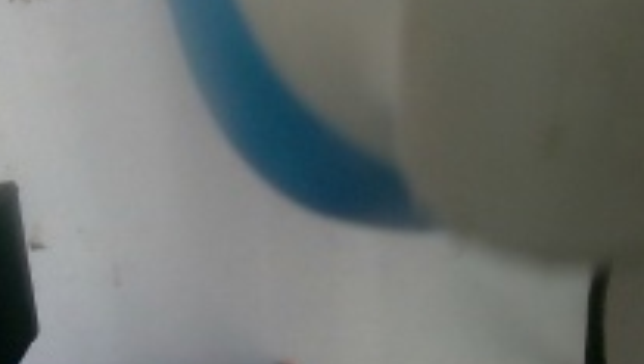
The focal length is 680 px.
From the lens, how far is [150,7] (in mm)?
274

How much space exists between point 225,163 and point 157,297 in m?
0.079

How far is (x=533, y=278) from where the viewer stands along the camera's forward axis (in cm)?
31.6

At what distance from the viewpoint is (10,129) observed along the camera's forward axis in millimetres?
296

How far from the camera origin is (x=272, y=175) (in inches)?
11.82

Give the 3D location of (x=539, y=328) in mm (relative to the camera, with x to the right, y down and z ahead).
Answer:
(103, 70, 326)

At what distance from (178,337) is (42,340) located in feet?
0.236

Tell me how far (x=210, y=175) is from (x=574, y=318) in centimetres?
18.3

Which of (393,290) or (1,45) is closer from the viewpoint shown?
(1,45)

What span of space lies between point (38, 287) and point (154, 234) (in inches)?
2.68

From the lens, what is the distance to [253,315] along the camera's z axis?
32.9 centimetres

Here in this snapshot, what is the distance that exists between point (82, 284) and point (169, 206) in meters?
0.064

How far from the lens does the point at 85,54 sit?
28.2 cm

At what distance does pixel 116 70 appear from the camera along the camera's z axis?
284 mm

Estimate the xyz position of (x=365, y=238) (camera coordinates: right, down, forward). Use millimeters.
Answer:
(19, 26, 310)

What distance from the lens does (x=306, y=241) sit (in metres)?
0.312

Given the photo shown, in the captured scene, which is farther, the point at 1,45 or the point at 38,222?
the point at 38,222

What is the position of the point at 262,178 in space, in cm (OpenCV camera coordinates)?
(-2.7, -0.1, 30.1)

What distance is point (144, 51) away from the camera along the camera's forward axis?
281 mm

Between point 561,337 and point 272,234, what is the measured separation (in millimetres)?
147

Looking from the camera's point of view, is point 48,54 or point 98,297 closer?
point 48,54
